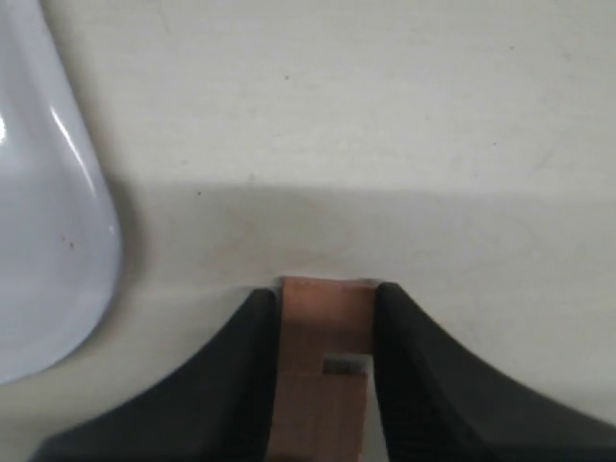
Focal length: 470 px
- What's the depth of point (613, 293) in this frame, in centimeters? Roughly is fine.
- 13 cm
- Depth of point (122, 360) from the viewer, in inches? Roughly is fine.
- 5 in
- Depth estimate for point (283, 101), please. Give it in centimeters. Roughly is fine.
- 12 cm
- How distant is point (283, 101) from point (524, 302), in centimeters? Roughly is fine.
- 8 cm
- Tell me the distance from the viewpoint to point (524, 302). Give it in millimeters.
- 128 mm
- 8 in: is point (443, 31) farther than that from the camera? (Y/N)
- N
